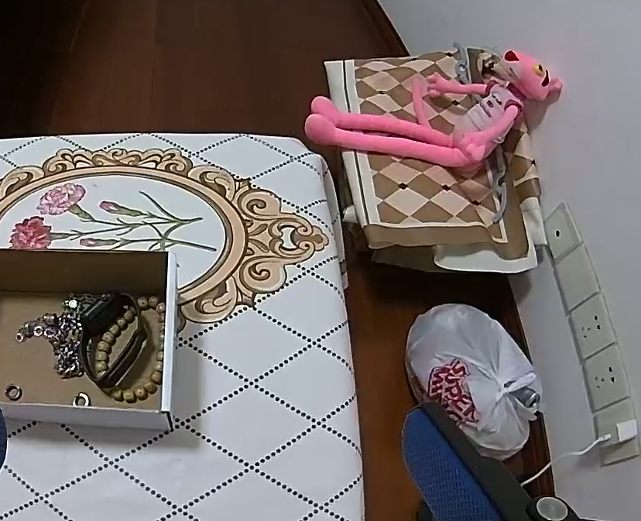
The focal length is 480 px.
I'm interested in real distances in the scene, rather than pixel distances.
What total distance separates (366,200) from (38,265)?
1.868ft

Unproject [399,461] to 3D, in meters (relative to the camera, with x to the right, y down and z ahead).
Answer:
(0.153, 0.346, 0.787)

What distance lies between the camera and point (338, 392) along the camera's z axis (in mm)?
376

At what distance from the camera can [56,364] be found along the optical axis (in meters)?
0.326

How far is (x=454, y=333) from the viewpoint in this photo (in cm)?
81.1

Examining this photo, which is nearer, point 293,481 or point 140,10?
point 293,481

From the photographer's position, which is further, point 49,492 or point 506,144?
point 506,144

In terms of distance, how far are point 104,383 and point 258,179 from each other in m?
0.247

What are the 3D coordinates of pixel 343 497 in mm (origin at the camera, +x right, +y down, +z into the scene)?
(25, 179, 335)

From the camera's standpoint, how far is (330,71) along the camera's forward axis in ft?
3.207

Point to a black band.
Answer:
(108, 317)

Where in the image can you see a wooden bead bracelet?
(155, 377)

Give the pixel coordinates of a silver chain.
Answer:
(62, 336)

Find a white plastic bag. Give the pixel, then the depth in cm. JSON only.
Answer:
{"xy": [471, 378], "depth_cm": 70.1}

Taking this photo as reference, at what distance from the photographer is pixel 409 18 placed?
126.1 centimetres

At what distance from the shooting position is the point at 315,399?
37.0cm

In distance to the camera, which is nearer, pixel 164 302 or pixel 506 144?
pixel 164 302

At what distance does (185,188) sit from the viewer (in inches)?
17.50

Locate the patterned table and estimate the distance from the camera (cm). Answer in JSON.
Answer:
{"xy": [246, 440], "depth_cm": 34.0}

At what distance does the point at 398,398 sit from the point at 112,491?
0.629m

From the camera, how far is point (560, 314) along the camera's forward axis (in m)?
0.780

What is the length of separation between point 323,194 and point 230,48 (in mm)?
1011

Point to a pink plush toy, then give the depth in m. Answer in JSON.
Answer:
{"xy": [432, 115], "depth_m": 0.920}
